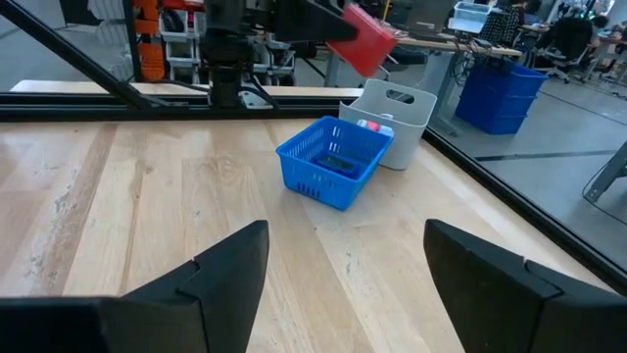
<question>gripper pushed 21 centimetres where it points... still short of the blue tray at (333, 159)? True or false?</question>
<answer>True.</answer>
